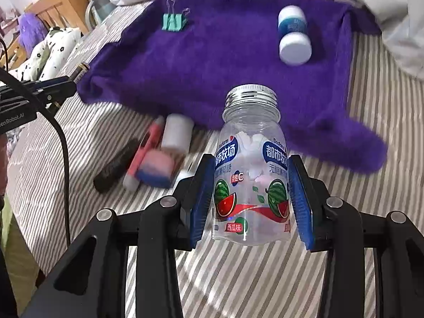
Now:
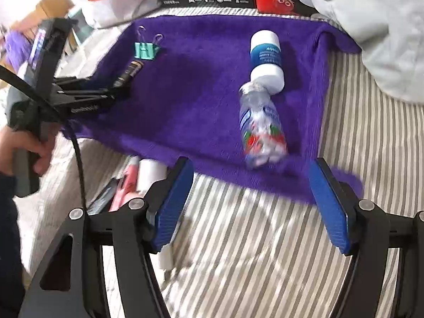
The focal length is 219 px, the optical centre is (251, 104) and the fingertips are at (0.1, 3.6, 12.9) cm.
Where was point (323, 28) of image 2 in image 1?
[347, 8]
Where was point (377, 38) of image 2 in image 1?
[396, 18]
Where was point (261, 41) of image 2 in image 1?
[288, 14]
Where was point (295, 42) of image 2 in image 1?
[320, 20]
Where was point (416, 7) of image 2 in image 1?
out of view
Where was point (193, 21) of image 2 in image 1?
out of view
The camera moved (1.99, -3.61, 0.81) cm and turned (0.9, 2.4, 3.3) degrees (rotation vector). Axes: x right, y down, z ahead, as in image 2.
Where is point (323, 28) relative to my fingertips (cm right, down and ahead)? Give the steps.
Match in image 1: (347, 8)
Lens distortion: too large to triangulate
Depth by eye ≈ 24.3 cm
Right of the camera ≈ 8.6 cm
Down from the camera ≈ -9.1 cm
Offset = (right, down, depth) − fingertips = (8.6, -9.1, 24.3) − (0.1, 3.6, 12.9) = (8.5, -12.7, 11.4) cm
Between the fingers? no
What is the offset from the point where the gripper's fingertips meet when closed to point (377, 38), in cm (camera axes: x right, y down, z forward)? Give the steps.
Match in image 1: (396, 18)
Lens distortion: too large to triangulate
Depth by eye ≈ 20.0 cm
Right of the camera ≈ 13.5 cm
Down from the camera ≈ -7.1 cm
Offset = (right, down, depth) − fingertips = (13.5, -7.1, 20.0) − (0.1, 3.6, 12.9) = (13.4, -10.7, 7.1) cm
Between the fingers? no
